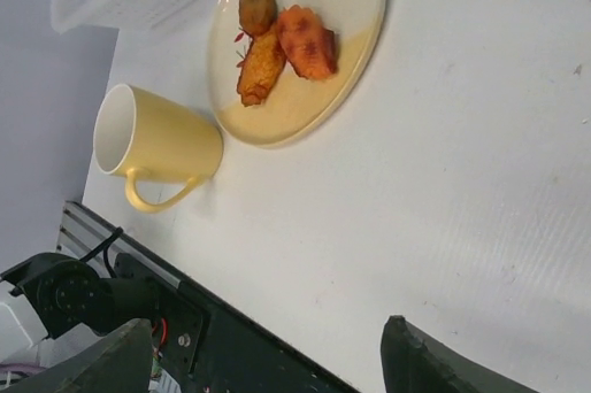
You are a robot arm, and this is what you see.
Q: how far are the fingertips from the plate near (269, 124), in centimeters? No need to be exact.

around 31 cm

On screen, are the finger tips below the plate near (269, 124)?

yes

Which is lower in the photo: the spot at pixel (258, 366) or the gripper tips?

the spot at pixel (258, 366)

